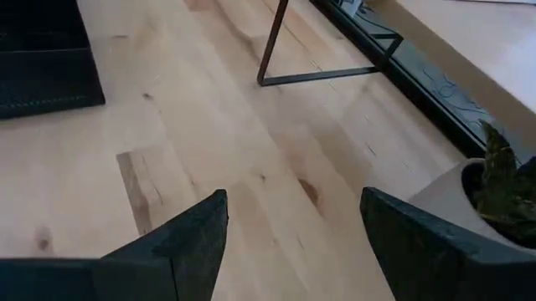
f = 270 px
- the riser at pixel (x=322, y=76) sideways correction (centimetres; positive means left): -6
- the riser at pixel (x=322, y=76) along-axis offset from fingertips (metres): 0.27
